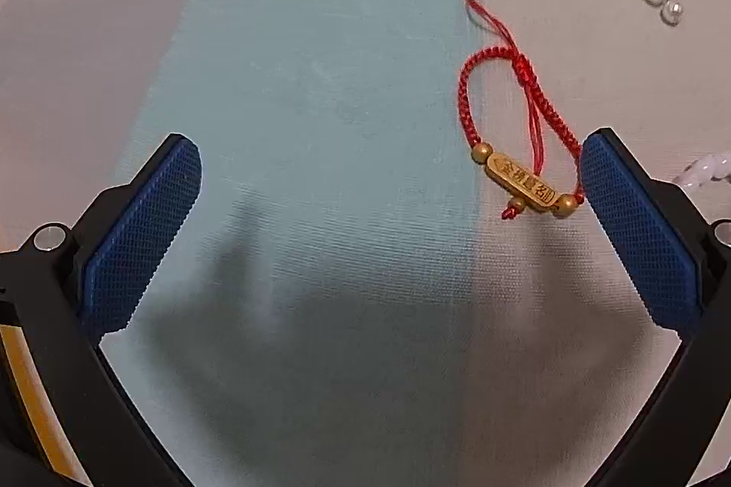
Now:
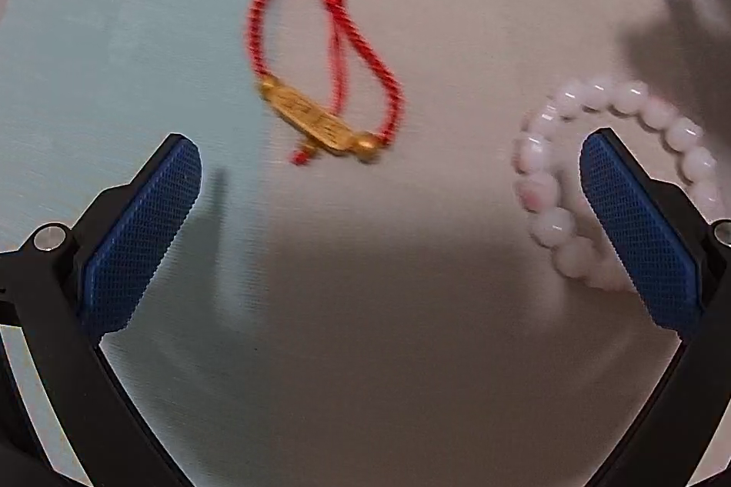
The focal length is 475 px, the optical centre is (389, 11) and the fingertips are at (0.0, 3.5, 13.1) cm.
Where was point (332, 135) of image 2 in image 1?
[540, 195]
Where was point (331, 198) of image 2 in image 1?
[532, 247]
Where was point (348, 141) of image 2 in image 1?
[555, 201]
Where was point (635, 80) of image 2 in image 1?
out of view
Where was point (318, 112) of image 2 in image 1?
[527, 176]
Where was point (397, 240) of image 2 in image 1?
[582, 279]
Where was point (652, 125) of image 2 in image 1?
out of view
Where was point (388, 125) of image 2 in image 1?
[578, 188]
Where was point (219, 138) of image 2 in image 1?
[432, 193]
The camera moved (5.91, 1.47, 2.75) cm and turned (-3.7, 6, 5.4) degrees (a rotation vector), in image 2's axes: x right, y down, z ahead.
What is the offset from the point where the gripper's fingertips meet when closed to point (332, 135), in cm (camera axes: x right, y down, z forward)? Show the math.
In image 1: (540, 195)
Lens distortion: too large to triangulate
Estimated depth ≈ 13.5 cm
Right of the camera = (x − centre x) × depth ÷ focal length = (332 − 389) × 13.5 ÷ 475 = -1.6 cm
Down from the camera = (y − centre y) × depth ÷ focal length = (135 − 11) × 13.5 ÷ 475 = 3.5 cm
Offset = (right, down, depth) − fingertips = (-1.6, 3.5, 13.5) − (0.0, 3.5, 13.1) = (-1.6, 0.0, 0.4) cm
Between the fingers? yes
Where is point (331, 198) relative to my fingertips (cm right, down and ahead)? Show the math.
In image 1: (532, 247)
Lens distortion: too large to triangulate
Estimated depth ≈ 13.1 cm
Right of the camera ≈ -1.7 cm
Down from the camera ≈ 5.5 cm
Offset = (right, down, depth) − fingertips = (-1.7, 5.5, 13.1) − (0.0, 3.5, 13.1) = (-1.7, 2.0, 0.0) cm
Between the fingers? no
